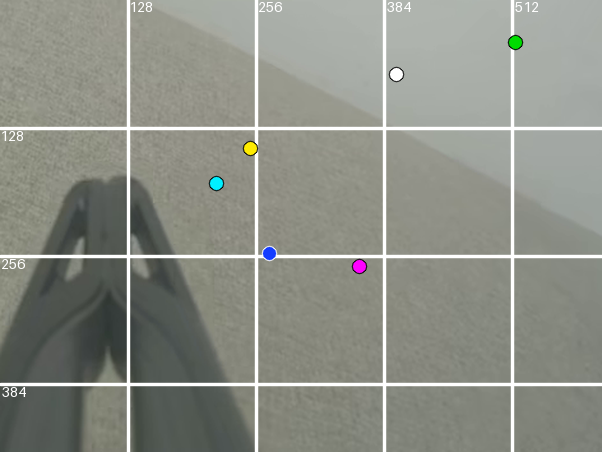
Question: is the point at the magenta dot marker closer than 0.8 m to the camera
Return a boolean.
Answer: true

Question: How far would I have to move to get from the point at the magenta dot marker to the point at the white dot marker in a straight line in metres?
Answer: 0.423

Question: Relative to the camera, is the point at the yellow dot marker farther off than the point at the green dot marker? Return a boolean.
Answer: false

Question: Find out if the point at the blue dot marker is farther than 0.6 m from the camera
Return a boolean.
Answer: false

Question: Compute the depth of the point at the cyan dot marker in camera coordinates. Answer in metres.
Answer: 0.308

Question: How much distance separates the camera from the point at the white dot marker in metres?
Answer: 0.709

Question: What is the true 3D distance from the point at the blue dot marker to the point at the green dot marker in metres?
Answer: 0.512

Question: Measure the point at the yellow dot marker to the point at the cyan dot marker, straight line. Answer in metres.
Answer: 0.051

